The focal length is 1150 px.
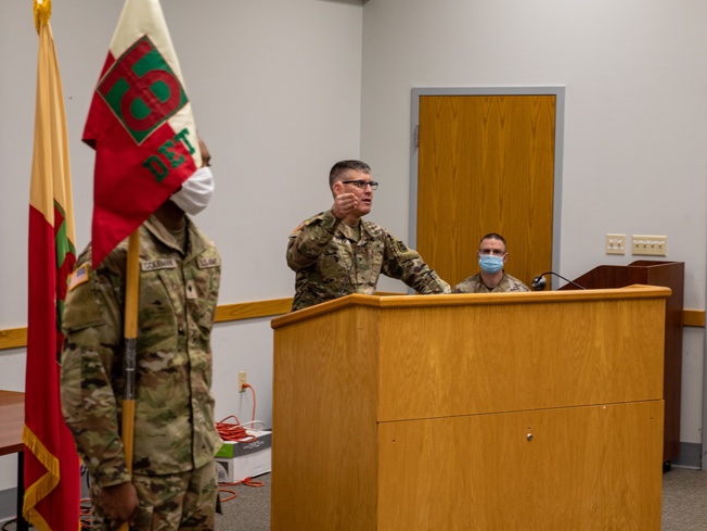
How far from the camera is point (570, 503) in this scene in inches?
171

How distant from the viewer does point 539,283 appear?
6193 millimetres

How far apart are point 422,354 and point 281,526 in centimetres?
97

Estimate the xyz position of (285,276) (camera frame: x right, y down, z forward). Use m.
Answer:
(-0.40, 0.06, 6.79)

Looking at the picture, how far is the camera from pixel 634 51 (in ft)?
21.4

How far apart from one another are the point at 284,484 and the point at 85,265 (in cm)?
191

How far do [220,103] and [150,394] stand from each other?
3.69 meters

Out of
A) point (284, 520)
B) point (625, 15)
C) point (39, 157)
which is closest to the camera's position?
point (39, 157)

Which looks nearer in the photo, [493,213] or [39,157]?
[39,157]

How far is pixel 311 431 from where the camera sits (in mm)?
4310

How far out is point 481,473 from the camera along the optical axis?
13.8ft

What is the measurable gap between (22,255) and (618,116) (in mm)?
3410

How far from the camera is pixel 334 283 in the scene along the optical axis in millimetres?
4864

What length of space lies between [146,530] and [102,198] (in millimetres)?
808

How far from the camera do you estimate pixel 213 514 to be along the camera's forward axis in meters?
2.94

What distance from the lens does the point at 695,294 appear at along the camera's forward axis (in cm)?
646

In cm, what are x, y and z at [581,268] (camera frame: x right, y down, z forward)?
(134, 2, 669)

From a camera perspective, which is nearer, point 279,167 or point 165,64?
point 165,64

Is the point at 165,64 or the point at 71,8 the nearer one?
the point at 165,64

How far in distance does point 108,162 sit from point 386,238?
2369 mm

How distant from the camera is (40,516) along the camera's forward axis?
12.3 feet

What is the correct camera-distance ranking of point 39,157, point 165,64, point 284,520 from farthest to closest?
point 284,520, point 39,157, point 165,64

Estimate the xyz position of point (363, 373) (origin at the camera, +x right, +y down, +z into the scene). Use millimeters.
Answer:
(37, 380, 4048)
